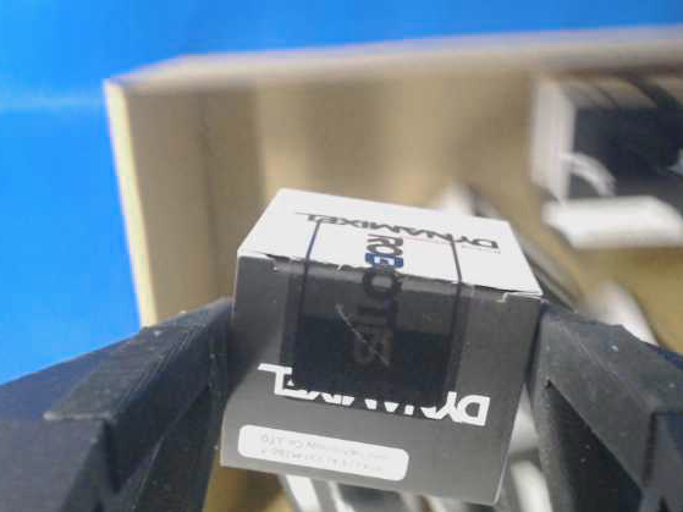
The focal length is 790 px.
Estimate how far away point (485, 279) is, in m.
0.143
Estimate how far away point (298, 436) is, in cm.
15.1
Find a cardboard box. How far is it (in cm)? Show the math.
Pixel: (384, 317)
Endpoints: (233, 324), (525, 367)
Size in pixels = √((525 - 233)² + (367 - 324)²) = 295 px
Real size ≈ 5.4 cm
Depth = focal length · real size / size in pixels = 790 · 5.4 / 295 = 14.5 cm
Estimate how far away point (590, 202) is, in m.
0.272
